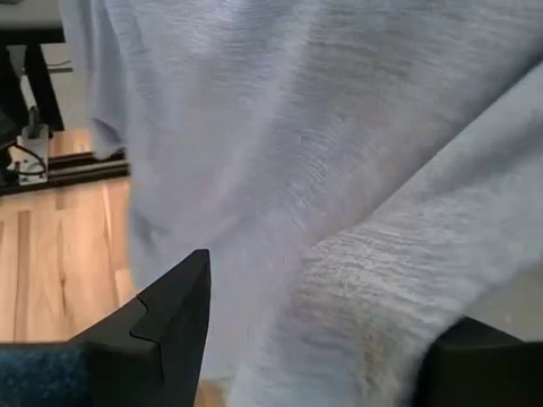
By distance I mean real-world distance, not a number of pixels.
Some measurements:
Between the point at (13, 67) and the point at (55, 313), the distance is 601 mm.
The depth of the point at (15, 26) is 739 mm.
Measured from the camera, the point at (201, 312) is 84 mm away.
